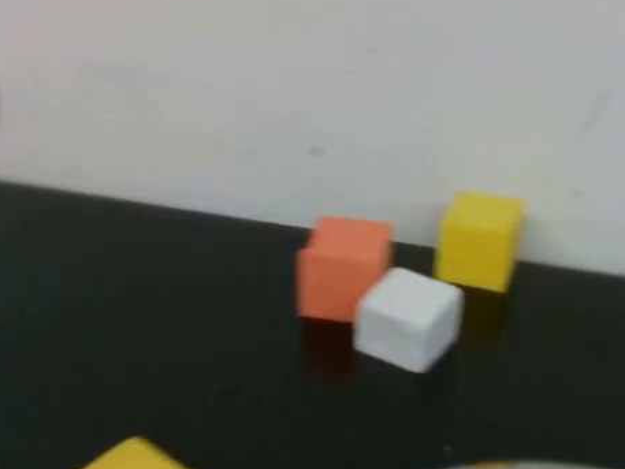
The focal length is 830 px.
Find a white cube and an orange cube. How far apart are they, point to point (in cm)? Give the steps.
White cube: pixel (408, 317), depth: about 34.8 cm
Orange cube: pixel (345, 257), depth: about 36.9 cm
Difference across the image: about 3.8 cm
Depth difference = 36.9 - 34.8 = 2.1 cm
Straight-line distance = sqrt(difference across the image^2 + depth difference^2) = sqrt(3.8^2 + 2.1^2) = 4.3 cm
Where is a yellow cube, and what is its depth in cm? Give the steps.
Position in the image: (475, 256)
Opposite edges: (470, 285), (486, 196)
Span in the image = sqrt((486 - 470)^2 + (285 - 196)^2) = 90 px
True span: about 4.6 cm
Depth = focal length * true span / span in the image = 830 * 4.6 / 90 = 42.4 cm
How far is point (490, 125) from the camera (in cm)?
41.0
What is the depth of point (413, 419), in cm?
33.1
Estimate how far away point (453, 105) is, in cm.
41.0
